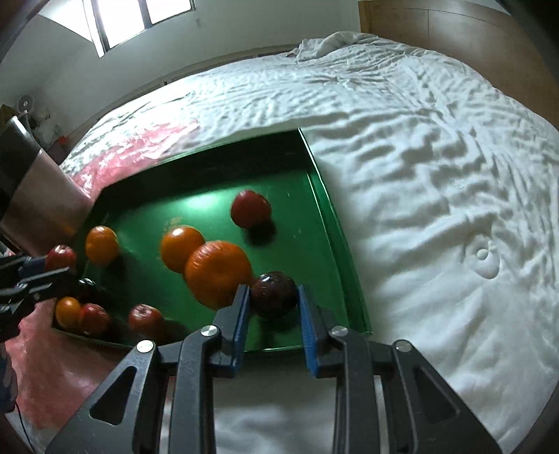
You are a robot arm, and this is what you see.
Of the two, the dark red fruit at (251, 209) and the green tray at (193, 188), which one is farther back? It's the green tray.
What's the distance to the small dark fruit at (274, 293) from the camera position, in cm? Looks like 11 cm.
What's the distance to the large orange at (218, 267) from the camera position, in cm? Somewhere near 13 cm.
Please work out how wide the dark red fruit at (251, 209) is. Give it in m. Around 0.03 m, I'd say.
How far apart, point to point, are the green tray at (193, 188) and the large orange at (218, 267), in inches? 6 in or so.
